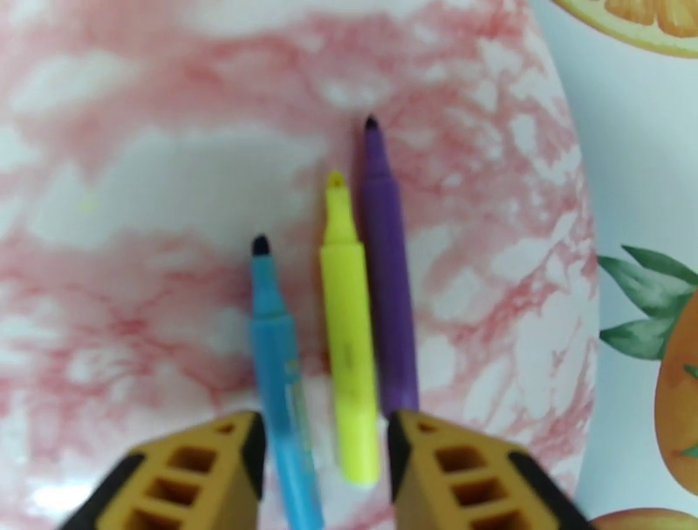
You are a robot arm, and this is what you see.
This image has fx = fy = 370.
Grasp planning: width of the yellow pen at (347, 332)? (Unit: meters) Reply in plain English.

A grasp on the yellow pen at (347, 332) requires a jaw opening of about 0.015 m.

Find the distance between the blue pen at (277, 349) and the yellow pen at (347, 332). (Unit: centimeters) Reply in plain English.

The distance from the blue pen at (277, 349) to the yellow pen at (347, 332) is 2.5 cm.

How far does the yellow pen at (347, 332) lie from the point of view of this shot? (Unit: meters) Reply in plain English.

From where the picture was taken, the yellow pen at (347, 332) is about 0.119 m away.

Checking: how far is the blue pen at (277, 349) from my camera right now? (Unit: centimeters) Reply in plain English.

The camera sees the blue pen at (277, 349) at a depth of 10.8 cm.

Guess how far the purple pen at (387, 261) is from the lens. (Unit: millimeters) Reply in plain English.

The range from the camera to the purple pen at (387, 261) is 127 mm.

